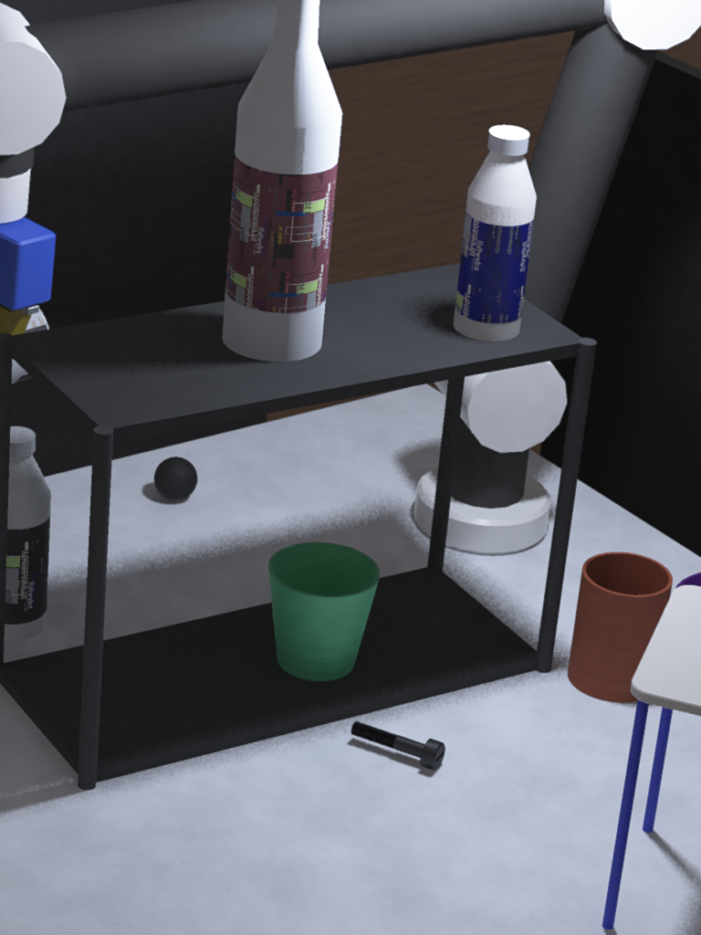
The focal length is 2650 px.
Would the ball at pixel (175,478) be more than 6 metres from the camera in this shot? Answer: no
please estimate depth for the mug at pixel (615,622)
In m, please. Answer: 2.14 metres
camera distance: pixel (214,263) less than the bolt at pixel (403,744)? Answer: no
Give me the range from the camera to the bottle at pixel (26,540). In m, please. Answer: 2.14 metres
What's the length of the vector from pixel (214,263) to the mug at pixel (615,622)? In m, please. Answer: 0.85 metres
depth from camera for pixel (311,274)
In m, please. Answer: 1.97 metres
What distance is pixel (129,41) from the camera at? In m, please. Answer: 2.08 metres
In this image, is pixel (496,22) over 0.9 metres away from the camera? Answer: yes
